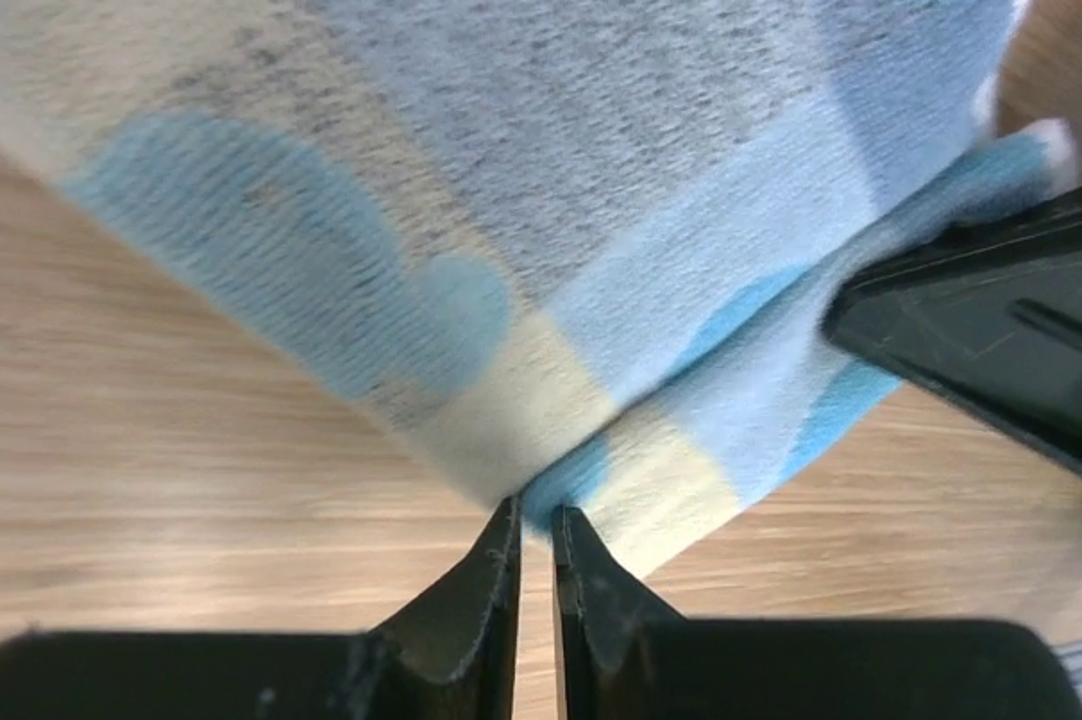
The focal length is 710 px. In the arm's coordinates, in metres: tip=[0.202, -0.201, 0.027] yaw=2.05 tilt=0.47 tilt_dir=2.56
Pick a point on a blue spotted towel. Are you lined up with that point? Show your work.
Blue spotted towel: at (557, 233)
Spot straight below the gripper: (533, 506)
Gap right in the image ≈ 0.004 m
Gap up in the image ≈ 0.061 m
Image right, in the arm's axes = (cos(yaw), sin(yaw)) = (cos(2.05), sin(2.05)) = (-0.461, 0.887)
Image up, in the arm's axes = (-sin(yaw), cos(yaw)) = (-0.887, -0.461)
Move = gap right · image right + gap up · image up = 0.004 · (-0.461, 0.887) + 0.061 · (-0.887, -0.461) = (-0.056, -0.025) m
Target = tip + move = (0.202, -0.201) + (-0.056, -0.025) = (0.146, -0.226) m
Distance to move = √((-0.056)² + (-0.025)²) = 0.061 m
Lined up (within 0.02 m)? 0.061 ≥ 0.02, so no
